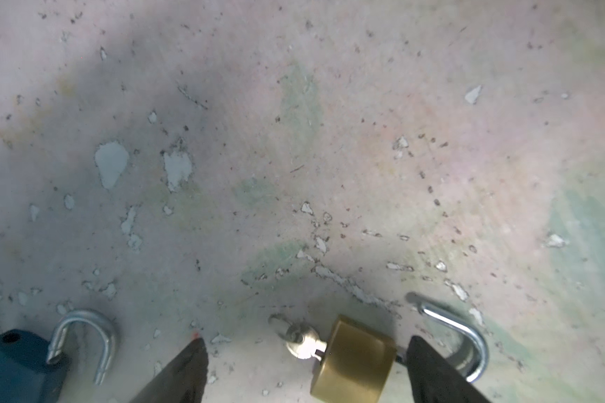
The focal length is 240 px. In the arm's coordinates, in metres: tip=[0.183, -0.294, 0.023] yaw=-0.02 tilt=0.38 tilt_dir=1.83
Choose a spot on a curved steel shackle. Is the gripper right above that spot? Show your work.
Curved steel shackle: at (95, 319)
Spot straight below the gripper: (306, 324)
Error right in the image ≈ -0.108 m
Error up in the image ≈ -0.002 m
Image right, in the arm's axes = (cos(yaw), sin(yaw)) = (cos(-0.02), sin(-0.02)) = (1.000, -0.020)
Image up, in the arm's axes = (-sin(yaw), cos(yaw)) = (0.020, 1.000)
Move = error right × image right + error up × image up = -0.108 × (1.000, -0.020) + (-0.002) × (0.020, 1.000) = (-0.108, 0.000) m
New position = tip + move = (0.183, -0.294) + (-0.108, 0.000) = (0.075, -0.294) m
Distance to move = √((-0.108)² + 0.000²) = 0.108 m
Lined up (within 0.02 m)? 0.108 ≥ 0.02, so no
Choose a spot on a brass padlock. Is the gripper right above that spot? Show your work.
Brass padlock: at (357, 356)
Spot straight below the gripper: (306, 324)
Error right in the image ≈ 0.022 m
Error up in the image ≈ -0.008 m
Image right, in the arm's axes = (cos(yaw), sin(yaw)) = (cos(-0.02), sin(-0.02)) = (1.000, -0.020)
Image up, in the arm's axes = (-sin(yaw), cos(yaw)) = (0.020, 1.000)
Move = error right × image right + error up × image up = 0.022 × (1.000, -0.020) + (-0.008) × (0.020, 1.000) = (0.022, -0.008) m
New position = tip + move = (0.183, -0.294) + (0.022, -0.008) = (0.205, -0.302) m
Distance to move = √(0.022² + (-0.008)²) = 0.023 m
Lined up (within 0.02 m)? 0.023 ≥ 0.02, so no
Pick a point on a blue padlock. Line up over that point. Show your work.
Blue padlock: at (27, 362)
Spot straight below the gripper: (306, 324)
Error right in the image ≈ -0.145 m
Error up in the image ≈ -0.023 m
Image right, in the arm's axes = (cos(yaw), sin(yaw)) = (cos(-0.02), sin(-0.02)) = (1.000, -0.020)
Image up, in the arm's axes = (-sin(yaw), cos(yaw)) = (0.020, 1.000)
Move = error right × image right + error up × image up = -0.145 × (1.000, -0.020) + (-0.023) × (0.020, 1.000) = (-0.145, -0.020) m
New position = tip + move = (0.183, -0.294) + (-0.145, -0.020) = (0.038, -0.314) m
Distance to move = √((-0.145)² + (-0.020)²) = 0.146 m
Lined up to begin with (within 0.02 m)? 0.146 ≥ 0.02, so no
